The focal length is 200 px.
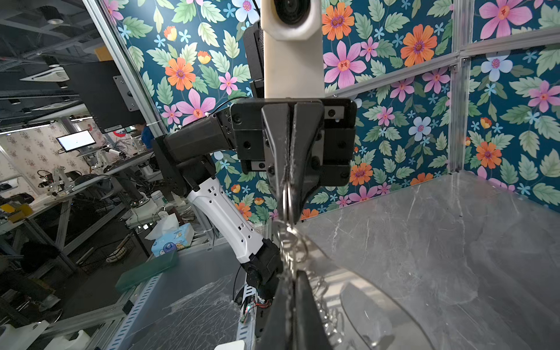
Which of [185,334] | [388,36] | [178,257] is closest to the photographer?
[185,334]

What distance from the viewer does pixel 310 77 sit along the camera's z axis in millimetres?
155

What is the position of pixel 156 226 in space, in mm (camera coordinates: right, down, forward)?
(-555, 219, 792)

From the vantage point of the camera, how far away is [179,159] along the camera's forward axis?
0.371 meters

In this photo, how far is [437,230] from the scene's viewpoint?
555 mm

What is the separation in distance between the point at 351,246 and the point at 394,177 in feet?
1.246

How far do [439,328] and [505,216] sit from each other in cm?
37.6

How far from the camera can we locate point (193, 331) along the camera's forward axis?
49.4 centimetres

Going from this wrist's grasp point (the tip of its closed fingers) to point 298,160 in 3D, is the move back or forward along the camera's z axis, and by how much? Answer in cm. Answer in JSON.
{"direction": "forward", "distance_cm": 1.7}

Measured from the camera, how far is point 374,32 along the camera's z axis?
0.627 meters

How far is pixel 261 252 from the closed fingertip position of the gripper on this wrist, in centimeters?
40.1

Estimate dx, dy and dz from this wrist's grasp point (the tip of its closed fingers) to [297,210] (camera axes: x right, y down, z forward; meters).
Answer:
(0.003, -0.031, 0.006)

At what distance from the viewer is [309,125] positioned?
13.2 centimetres

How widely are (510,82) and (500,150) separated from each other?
193 mm

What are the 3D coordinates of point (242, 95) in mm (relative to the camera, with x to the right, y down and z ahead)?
(-170, -230, 657)

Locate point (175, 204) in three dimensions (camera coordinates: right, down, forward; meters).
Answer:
(-0.545, 0.154, 0.901)

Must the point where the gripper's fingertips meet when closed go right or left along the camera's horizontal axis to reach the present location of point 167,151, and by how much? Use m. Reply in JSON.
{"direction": "left", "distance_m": 0.237}

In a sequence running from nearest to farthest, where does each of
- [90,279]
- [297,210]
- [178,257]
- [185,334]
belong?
1. [297,210]
2. [185,334]
3. [178,257]
4. [90,279]

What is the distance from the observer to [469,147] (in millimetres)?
731

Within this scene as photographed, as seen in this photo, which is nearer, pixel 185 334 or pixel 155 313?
pixel 185 334

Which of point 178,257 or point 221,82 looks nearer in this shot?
point 221,82

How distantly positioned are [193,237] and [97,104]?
1.864 ft

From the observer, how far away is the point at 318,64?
0.482ft

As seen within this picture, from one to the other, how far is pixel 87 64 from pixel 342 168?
2.905 ft

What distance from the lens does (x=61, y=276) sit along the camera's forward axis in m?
2.365

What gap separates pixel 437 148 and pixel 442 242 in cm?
41.3
